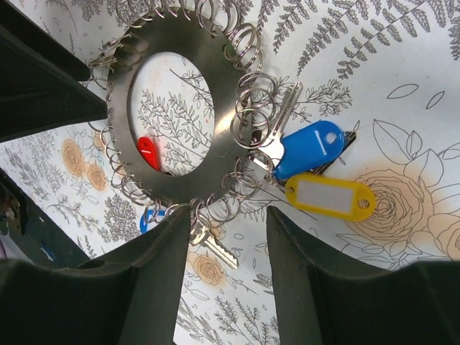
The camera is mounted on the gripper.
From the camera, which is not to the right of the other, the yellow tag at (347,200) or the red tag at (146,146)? the red tag
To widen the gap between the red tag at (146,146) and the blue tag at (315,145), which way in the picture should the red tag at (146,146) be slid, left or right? left
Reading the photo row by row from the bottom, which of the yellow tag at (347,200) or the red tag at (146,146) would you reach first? the yellow tag
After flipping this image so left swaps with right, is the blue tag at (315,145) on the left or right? left
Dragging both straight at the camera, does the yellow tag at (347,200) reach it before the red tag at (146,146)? yes
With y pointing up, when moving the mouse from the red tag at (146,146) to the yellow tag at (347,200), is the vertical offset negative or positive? negative
